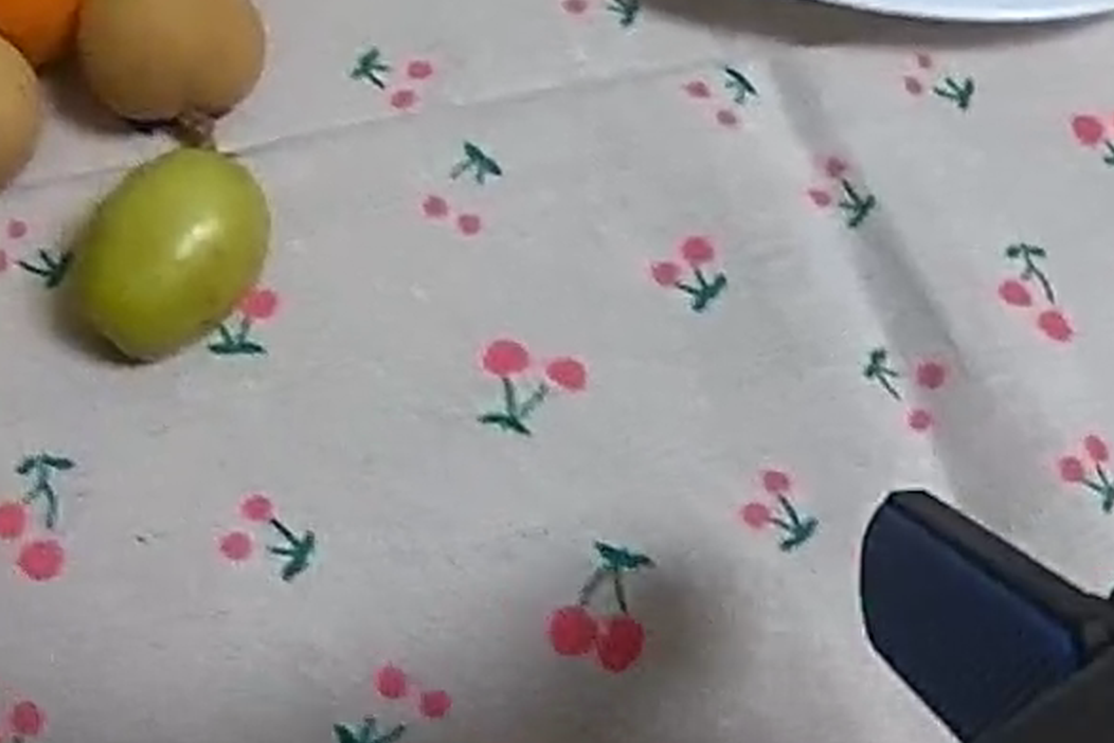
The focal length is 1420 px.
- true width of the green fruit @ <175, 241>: 0.031m
